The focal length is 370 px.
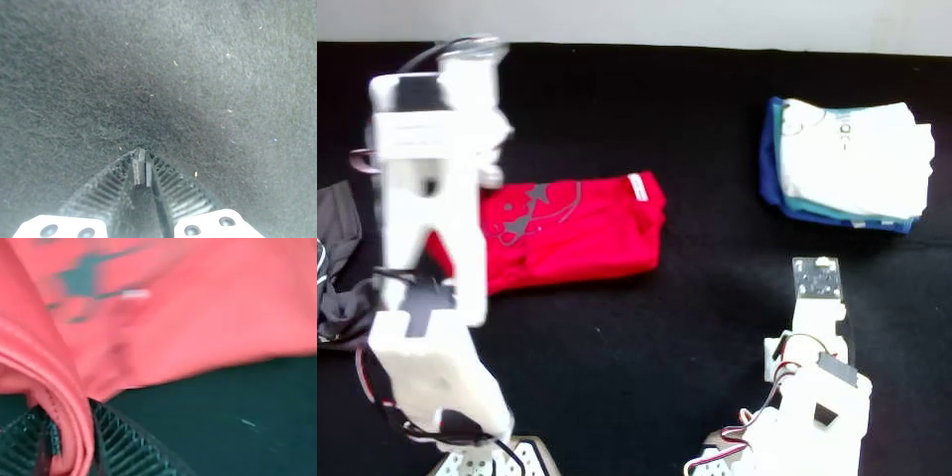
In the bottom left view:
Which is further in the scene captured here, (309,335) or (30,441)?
(309,335)

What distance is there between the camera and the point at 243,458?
0.266 metres

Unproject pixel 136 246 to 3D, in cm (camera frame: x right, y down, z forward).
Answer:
(-1.3, -6.3, 21.3)

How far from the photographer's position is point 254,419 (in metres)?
0.261

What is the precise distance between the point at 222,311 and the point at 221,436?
3.49 inches

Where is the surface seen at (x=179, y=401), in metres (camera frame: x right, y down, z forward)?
(0.014, 0.030, 0.255)

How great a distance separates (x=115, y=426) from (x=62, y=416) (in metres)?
0.018

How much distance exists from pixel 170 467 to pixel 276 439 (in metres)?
0.187

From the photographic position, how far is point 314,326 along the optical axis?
0.235 meters

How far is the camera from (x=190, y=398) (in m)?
0.256

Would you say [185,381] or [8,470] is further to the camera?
[185,381]

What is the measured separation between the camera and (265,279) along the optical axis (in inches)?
8.94

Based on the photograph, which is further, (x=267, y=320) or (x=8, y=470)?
(x=267, y=320)

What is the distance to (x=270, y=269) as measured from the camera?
227 mm

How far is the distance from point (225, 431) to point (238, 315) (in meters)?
0.082

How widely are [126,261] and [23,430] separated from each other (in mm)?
134

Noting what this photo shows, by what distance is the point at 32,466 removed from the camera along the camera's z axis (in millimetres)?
94

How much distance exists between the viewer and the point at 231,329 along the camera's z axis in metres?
0.227

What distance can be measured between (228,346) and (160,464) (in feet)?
0.468

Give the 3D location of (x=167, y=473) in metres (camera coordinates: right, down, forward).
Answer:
(0.002, 0.028, 0.093)

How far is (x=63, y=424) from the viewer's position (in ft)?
0.384
